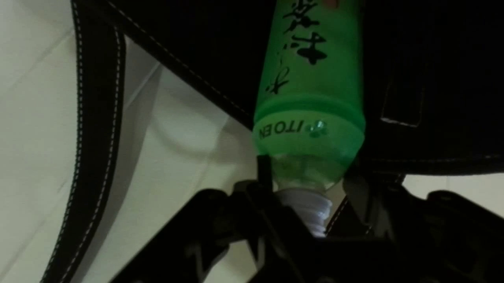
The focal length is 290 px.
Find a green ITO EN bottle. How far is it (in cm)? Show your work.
Location: (311, 78)
Edge pixels: (254, 117), (364, 117)
Size in the image = 364 - 254 = 110 px
Physical size ~ 6.1 cm
Depth = focal length * physical size / size in the image = 290 * 6.1 / 110 = 16.1 cm
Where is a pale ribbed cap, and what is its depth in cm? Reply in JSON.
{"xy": [309, 204], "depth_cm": 13.8}
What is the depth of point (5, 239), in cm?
19.0
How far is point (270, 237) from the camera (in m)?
0.091
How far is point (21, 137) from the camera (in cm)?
21.5
